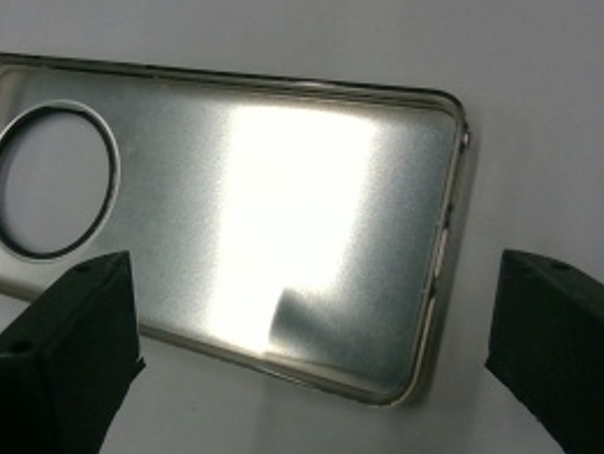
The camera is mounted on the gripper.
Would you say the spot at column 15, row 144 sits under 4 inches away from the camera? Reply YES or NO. NO
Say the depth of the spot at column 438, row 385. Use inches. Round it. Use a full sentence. The estimated depth of the spot at column 438, row 385 from the camera is 5 inches.
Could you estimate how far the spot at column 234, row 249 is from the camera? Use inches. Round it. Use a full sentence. From where the picture was taken, the spot at column 234, row 249 is about 6 inches away.
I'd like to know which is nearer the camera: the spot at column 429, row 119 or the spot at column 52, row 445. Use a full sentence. Between the spot at column 429, row 119 and the spot at column 52, row 445, the one more in the foreground is the spot at column 52, row 445.
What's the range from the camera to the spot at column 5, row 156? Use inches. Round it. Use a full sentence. The camera is separated from the spot at column 5, row 156 by 7 inches.
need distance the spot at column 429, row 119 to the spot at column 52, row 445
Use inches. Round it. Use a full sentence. The distance from the spot at column 429, row 119 to the spot at column 52, row 445 is 5 inches.
